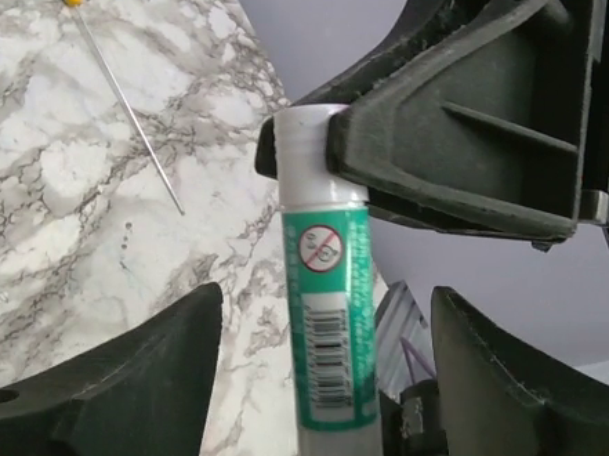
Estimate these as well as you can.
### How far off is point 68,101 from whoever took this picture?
Point 68,101 sits about 0.455 m away.

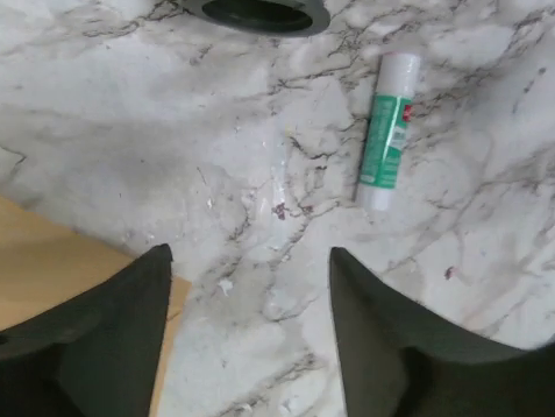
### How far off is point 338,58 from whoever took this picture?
Point 338,58 sits about 0.230 m away.

